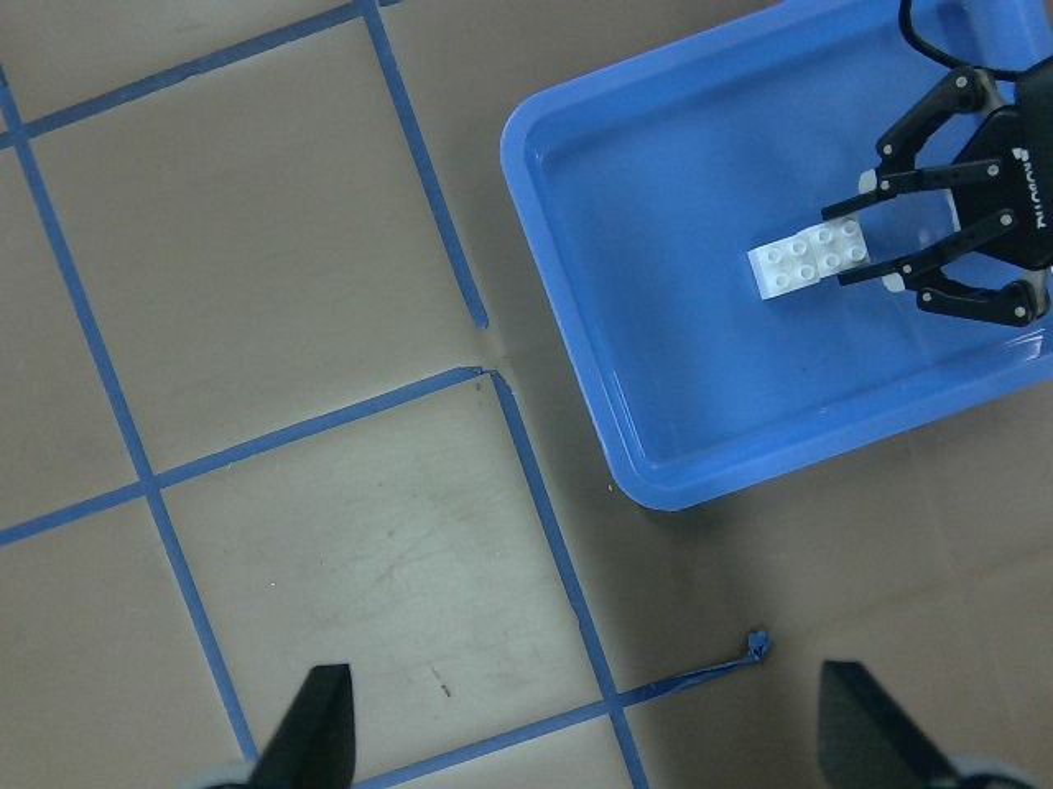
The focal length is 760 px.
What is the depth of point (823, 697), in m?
0.142
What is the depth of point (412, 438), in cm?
49.9
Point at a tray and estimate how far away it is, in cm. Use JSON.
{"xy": [652, 168], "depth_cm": 48.6}
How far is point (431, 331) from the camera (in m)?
0.495
